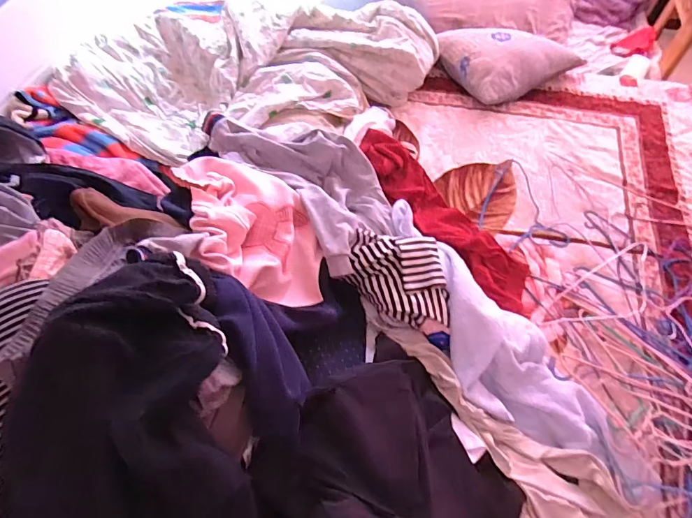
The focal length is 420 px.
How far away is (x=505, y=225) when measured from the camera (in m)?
1.140

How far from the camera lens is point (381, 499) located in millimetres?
647

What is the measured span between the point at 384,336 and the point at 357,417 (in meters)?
0.193

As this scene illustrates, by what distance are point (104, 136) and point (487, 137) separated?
3.663 feet

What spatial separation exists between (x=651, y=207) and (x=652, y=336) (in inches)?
16.26

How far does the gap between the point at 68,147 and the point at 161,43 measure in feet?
1.583

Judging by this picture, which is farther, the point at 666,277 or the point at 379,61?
the point at 379,61

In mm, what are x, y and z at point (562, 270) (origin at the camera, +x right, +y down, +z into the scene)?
(554, 30, 1073)

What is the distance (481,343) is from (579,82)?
3.811 ft

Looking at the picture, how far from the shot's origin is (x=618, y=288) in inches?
40.83

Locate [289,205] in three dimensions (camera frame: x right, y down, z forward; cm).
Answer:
(-11.9, -11.1, 87.2)

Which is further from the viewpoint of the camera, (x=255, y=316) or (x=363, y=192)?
(x=363, y=192)

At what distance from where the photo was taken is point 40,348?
1.418 ft

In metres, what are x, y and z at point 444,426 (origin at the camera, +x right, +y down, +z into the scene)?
(0.177, 0.303, 0.757)

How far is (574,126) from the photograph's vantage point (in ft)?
4.456

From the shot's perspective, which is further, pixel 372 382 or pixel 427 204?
pixel 427 204

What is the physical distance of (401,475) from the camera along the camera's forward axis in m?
0.667

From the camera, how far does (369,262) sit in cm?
86.4

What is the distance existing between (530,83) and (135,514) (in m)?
1.575

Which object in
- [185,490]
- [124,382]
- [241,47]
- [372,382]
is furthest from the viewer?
[241,47]

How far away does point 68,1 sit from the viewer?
3.981 feet

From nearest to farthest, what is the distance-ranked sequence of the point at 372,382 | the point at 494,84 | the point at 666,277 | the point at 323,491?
the point at 323,491 → the point at 372,382 → the point at 666,277 → the point at 494,84

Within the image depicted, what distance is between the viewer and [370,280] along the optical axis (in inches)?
34.65
